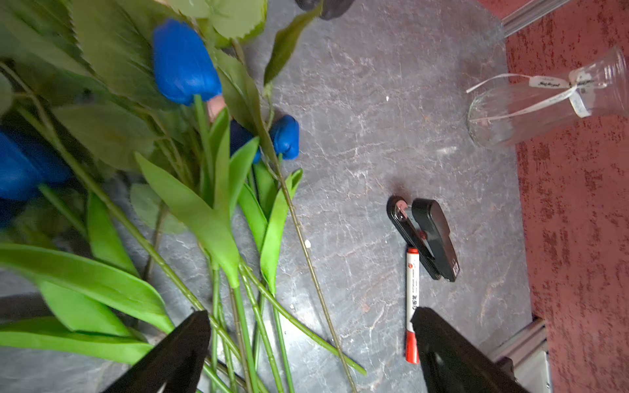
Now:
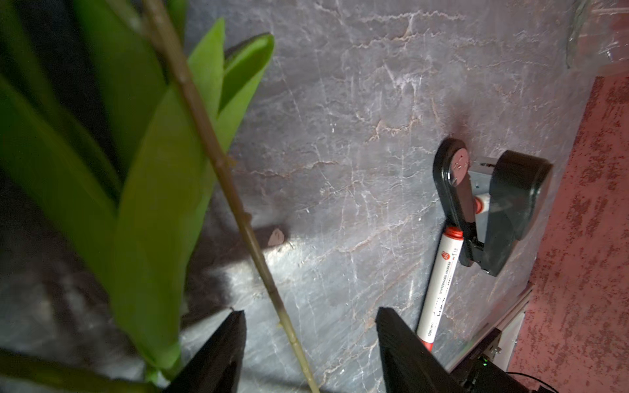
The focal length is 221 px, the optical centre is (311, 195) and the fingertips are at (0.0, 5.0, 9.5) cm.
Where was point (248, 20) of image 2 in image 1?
[293, 165]
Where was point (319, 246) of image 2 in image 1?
[327, 250]
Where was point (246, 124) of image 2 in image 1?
[294, 198]
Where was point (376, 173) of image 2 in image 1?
[351, 215]
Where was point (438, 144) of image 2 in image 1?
[387, 199]
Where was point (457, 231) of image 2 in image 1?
[414, 249]
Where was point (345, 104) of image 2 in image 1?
[331, 186]
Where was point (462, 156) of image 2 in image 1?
[402, 204]
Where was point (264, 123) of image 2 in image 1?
[300, 197]
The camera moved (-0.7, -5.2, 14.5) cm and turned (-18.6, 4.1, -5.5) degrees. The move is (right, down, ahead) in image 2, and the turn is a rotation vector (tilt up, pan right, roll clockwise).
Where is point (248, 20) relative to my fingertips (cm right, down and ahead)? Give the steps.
Same point in image 1: (293, 165)
Lens distortion: small, but non-square pixels can throw off triangulation
Depth ≈ 8.2 cm
Right of the camera ≈ -2.4 cm
Down from the camera ≈ -6.0 cm
From the fingertips = (right, down, depth) − fingertips = (-2.4, -6.0, 8.2) − (0.0, 5.0, 9.5) = (-2.4, -11.0, -1.3) cm
Would the fingertips close on that exact spot? no
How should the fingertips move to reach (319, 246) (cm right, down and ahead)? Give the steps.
Same point in image 1: (327, 250)
Lens distortion: small
With the camera's turn undone = (327, 250) rotated by (18.6, -4.1, 5.5) degrees = (309, 178)
Shift in y = 178 − 246 = -68 px
Pixels from centre = 178 − 195 = -17 px
Depth = (focal length × move down − pixels from centre × move ahead) ÷ shift = (221 × (-5.2) − (-17) × 14.5) ÷ (-68) = (-1149.2 − (-246.5)) ÷ (-68) = -902.7 ÷ (-68) = 13.3 cm
Right of the camera ≈ 0.4 cm
Down from the camera ≈ 2.9 cm
From the fingertips = (right, down, depth) − fingertips = (0.4, 2.9, 13.3) − (0.0, 5.0, 9.5) = (0.4, -2.1, 3.8) cm
Would the fingertips close on that exact spot? no
